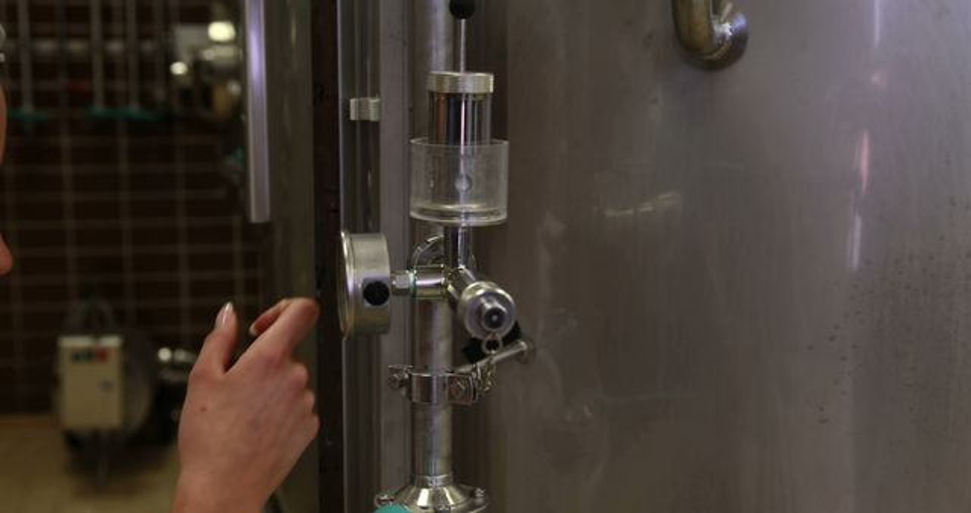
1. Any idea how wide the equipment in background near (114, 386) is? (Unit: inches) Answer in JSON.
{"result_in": 12.8}
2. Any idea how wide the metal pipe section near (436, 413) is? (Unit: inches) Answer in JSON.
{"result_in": 1.4}
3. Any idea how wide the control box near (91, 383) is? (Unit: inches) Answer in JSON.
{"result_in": 5.5}
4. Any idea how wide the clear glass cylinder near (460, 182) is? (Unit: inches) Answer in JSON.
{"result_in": 3.3}
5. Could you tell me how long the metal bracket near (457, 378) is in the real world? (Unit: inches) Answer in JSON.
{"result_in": 5.3}
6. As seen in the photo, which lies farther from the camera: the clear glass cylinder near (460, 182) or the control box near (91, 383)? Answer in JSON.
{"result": "control box"}
